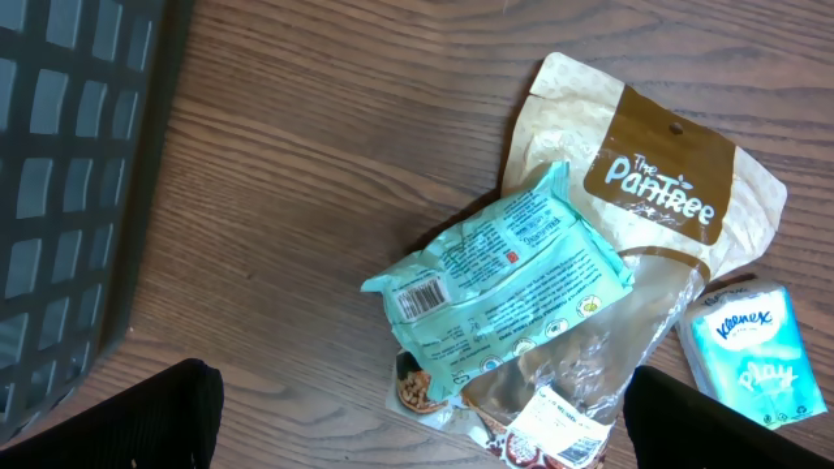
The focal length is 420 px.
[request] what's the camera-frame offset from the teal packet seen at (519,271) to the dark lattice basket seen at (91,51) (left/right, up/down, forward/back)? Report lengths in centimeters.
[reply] Left by 19.4 cm / up by 9.9 cm / back by 3.1 cm.
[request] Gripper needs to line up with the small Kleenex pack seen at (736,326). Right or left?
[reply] Right.
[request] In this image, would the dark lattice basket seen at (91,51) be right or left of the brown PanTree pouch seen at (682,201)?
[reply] Left.
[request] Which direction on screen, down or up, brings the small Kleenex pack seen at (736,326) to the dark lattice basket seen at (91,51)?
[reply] Up.
